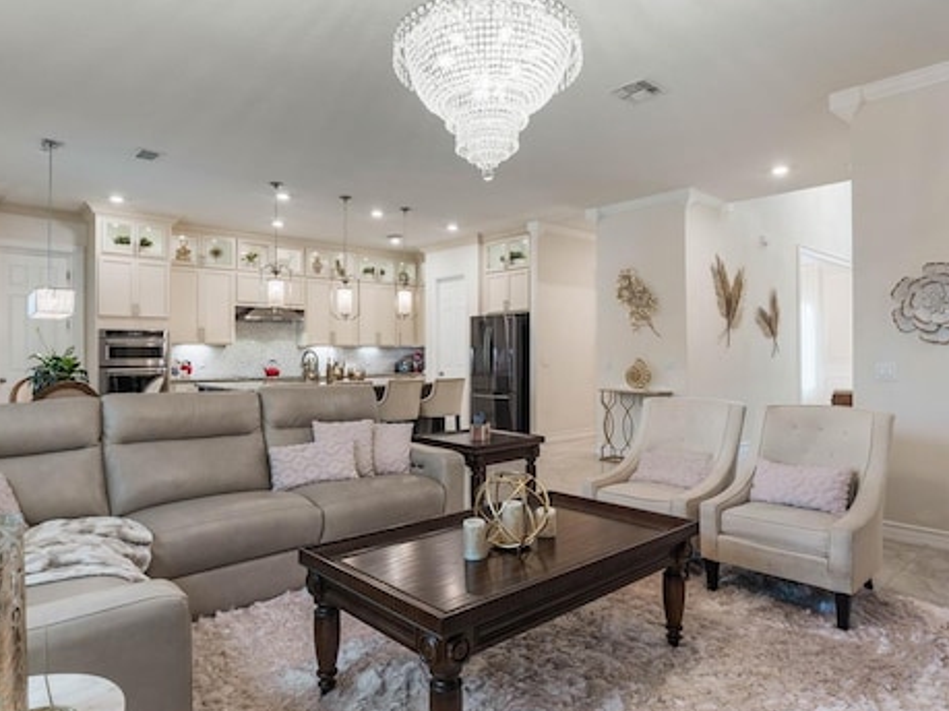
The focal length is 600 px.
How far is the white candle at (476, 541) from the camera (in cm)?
209.0
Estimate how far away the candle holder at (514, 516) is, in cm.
222.3
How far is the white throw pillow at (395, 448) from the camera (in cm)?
367.0
